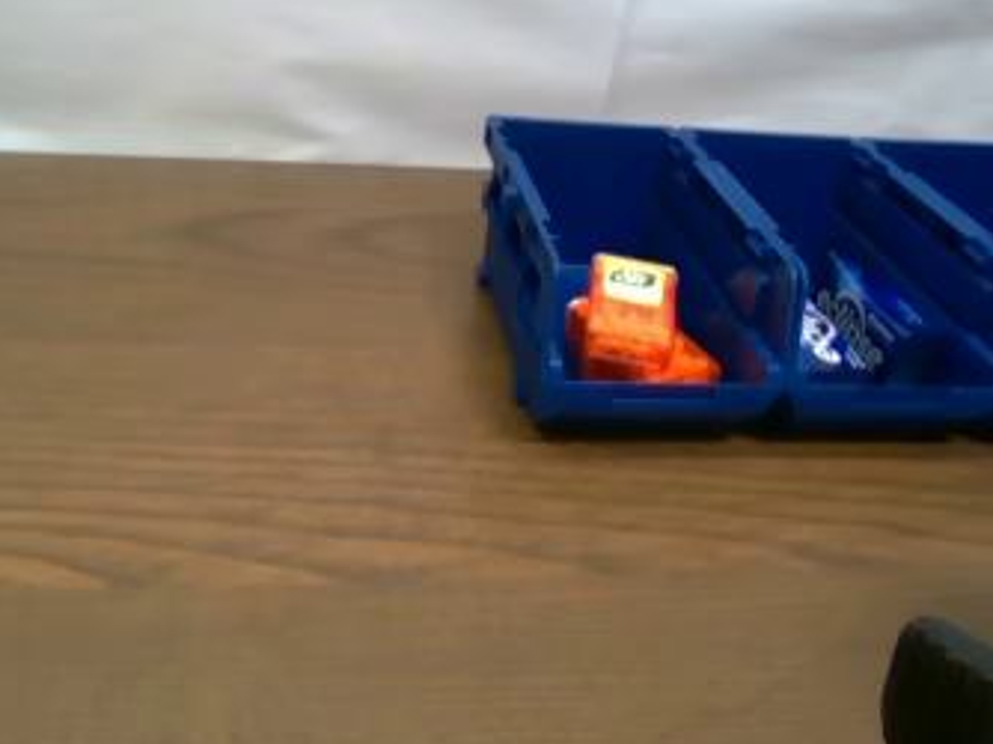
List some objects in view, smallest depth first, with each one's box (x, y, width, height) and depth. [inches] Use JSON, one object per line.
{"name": "orange snack package", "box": [565, 298, 157, 86], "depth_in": 15.4}
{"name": "orange snack package", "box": [577, 253, 101, 128], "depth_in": 15.4}
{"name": "blue snack package", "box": [815, 253, 122, 128], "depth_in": 16.6}
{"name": "blue snack package", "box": [800, 301, 77, 80], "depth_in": 16.6}
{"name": "blue plastic bin", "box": [482, 116, 318, 310], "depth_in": 19.6}

